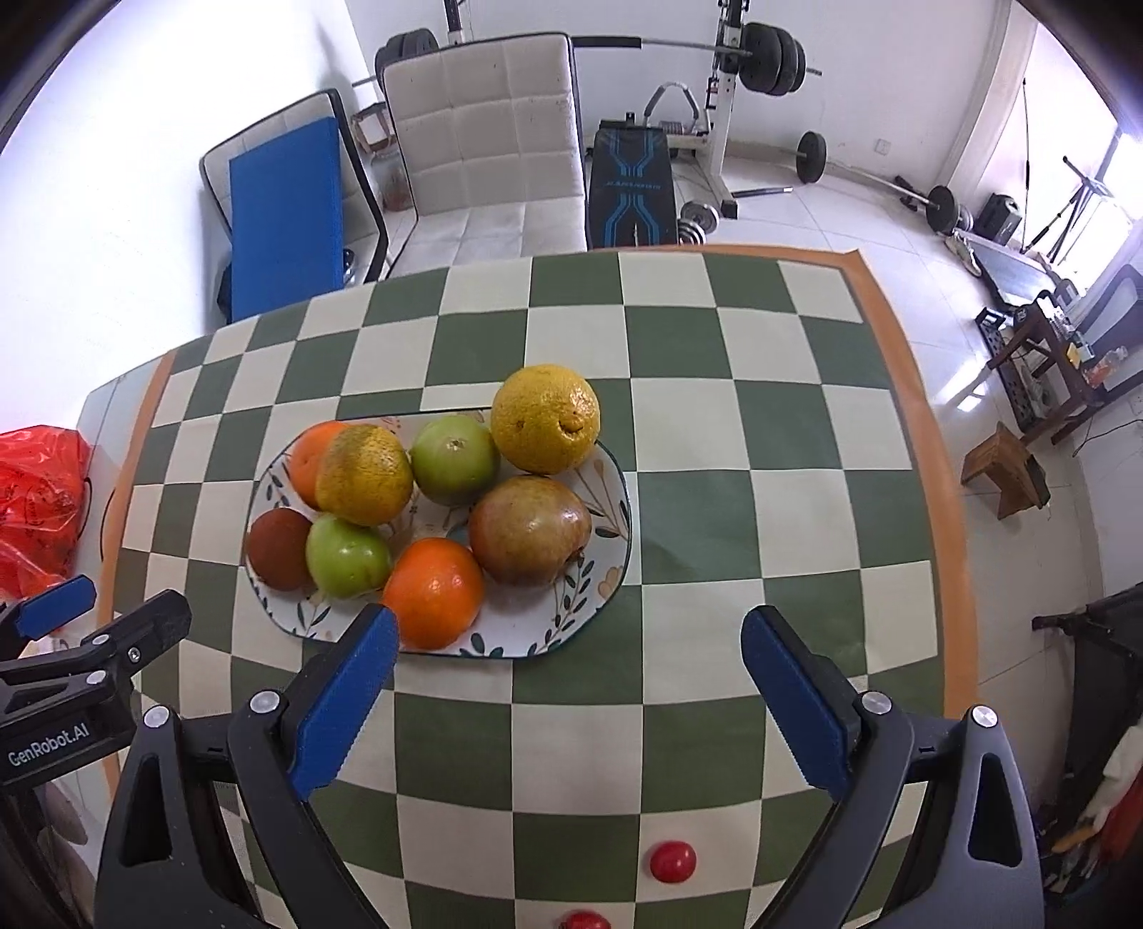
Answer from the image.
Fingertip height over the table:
14 cm
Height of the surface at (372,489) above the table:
8 cm
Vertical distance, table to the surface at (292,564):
5 cm
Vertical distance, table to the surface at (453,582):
6 cm
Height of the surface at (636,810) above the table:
0 cm
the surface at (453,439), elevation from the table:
6 cm
